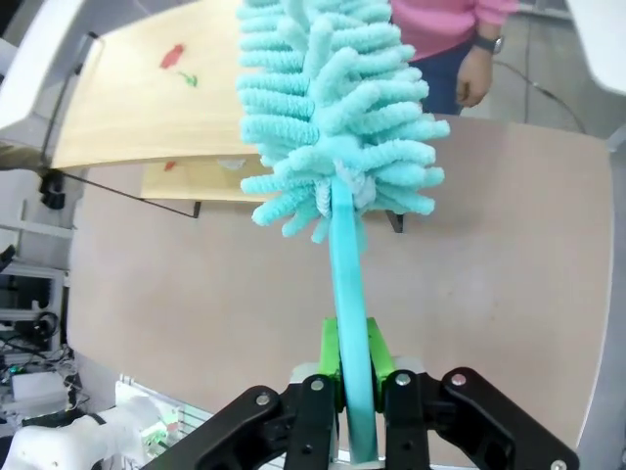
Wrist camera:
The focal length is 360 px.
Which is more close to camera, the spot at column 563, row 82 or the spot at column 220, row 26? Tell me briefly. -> The spot at column 220, row 26 is the nearer one.
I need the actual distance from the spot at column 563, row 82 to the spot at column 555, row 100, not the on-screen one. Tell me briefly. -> Around 0.128 metres, point to point.
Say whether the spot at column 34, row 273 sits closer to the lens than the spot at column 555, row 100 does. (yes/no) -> no
